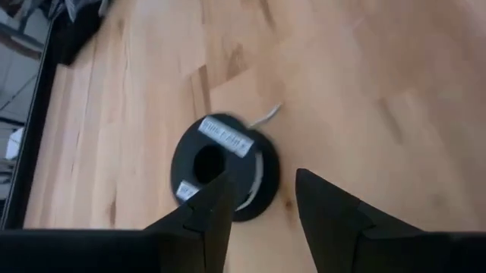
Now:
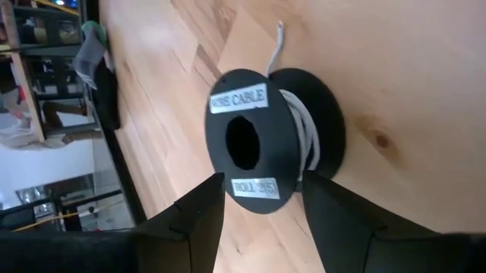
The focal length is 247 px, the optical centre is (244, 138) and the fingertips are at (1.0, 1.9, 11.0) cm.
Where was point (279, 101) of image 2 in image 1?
[251, 158]
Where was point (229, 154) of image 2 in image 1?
[193, 166]
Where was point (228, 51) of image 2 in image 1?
[225, 88]
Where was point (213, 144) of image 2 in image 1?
[182, 151]
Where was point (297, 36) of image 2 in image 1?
[278, 117]
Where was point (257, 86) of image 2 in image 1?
[246, 140]
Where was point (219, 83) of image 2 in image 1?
[220, 115]
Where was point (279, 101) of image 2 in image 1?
[251, 159]
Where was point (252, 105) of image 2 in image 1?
[233, 148]
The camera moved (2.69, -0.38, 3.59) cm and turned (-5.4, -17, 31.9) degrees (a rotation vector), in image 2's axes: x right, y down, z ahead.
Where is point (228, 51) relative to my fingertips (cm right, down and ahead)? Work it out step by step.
In image 1: (225, 88)
Lens distortion: small
Corrected for the turn = (225, 88) rotated by (5.4, 17, -31.9) degrees = (265, 62)
Disparity in x = 265 - 228 = 37 px
Pixels from centre = 265 - 244 = 21 px
Depth = (focal length × move right - pixels from centre × move ahead) / disparity = (247 × 2.69 - 21 × 3.59) / 37 = (664.43 - 75.39) / 37 = 589.04 / 37 = 15.9 cm
Right of the camera = (x - centre x) × depth / focal length = (228 - 244) × 15.9 / 247 = -1.0 cm
Down from the camera = (y - centre y) × depth / focal length = (51 - 138) × 15.9 / 247 = -5.6 cm
From the fingertips = (right, down, depth) - fingertips = (-1.0, -5.6, 15.9) - (1.0, 1.9, 11.0) = (-2.0, -7.5, 4.9) cm
Between the fingers? no
